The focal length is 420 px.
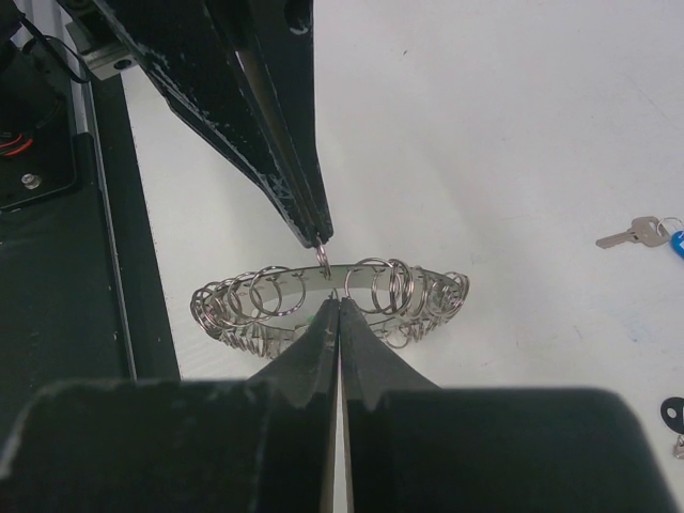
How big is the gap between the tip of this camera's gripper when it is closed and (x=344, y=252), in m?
0.17

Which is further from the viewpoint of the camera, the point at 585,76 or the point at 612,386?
the point at 585,76

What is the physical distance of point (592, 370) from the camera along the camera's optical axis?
0.899ft

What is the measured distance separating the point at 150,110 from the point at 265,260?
0.661ft

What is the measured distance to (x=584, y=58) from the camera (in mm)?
391

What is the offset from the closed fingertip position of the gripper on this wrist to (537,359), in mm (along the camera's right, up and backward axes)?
(132, -48, -130)

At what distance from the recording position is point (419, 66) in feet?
1.30

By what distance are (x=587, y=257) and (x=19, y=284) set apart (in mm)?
432

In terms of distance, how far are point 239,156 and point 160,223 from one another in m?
0.24

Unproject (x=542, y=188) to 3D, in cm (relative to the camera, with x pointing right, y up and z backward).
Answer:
(16.0, 5.9, -33.4)

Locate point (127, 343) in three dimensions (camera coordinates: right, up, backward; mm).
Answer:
(-156, -59, -300)

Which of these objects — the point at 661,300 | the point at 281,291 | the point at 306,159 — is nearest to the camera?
the point at 306,159

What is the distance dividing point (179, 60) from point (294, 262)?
22.6 centimetres

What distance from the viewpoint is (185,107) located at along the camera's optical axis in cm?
11.5

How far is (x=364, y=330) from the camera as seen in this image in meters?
0.11

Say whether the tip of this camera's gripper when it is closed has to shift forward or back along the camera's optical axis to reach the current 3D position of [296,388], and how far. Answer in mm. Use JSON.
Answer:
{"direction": "back", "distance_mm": 74}

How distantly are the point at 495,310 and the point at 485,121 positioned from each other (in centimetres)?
17.4

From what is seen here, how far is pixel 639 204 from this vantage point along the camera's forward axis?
32.3 cm

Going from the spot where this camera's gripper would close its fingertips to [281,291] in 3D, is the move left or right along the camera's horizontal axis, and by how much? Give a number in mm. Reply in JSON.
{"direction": "left", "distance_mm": 25}

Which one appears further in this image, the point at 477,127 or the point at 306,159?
the point at 477,127

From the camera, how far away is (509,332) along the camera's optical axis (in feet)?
0.94

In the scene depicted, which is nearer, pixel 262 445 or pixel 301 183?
pixel 262 445

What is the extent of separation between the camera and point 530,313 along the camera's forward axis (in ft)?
0.96

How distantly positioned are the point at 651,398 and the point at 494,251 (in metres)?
0.14

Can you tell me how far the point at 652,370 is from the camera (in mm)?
272

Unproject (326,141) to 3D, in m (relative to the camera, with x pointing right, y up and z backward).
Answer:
(-0.015, 0.105, -0.365)

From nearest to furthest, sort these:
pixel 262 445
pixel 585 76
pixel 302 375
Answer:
pixel 262 445
pixel 302 375
pixel 585 76
